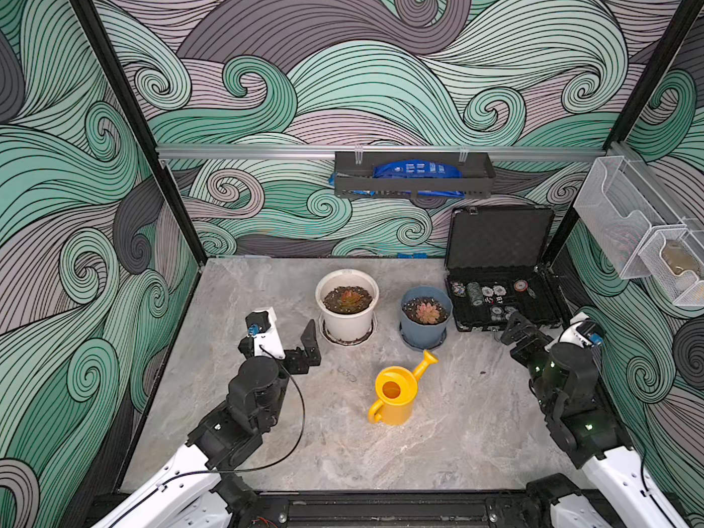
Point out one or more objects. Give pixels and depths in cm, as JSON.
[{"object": "blue-grey flower pot", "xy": [426, 337], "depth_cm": 96.8}, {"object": "pink succulent in blue pot", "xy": [427, 313], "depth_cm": 95.8}, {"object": "open black tool case", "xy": [495, 255], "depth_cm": 112.3}, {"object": "red-green succulent in white pot", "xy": [343, 299], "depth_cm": 97.9}]
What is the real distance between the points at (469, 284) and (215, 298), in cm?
78.2
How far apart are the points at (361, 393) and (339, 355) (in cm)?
12.3
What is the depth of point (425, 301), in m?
1.00
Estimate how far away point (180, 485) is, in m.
0.48
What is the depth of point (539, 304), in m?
1.09
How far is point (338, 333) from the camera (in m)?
1.02
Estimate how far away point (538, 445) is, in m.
0.85
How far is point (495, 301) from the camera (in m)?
1.10
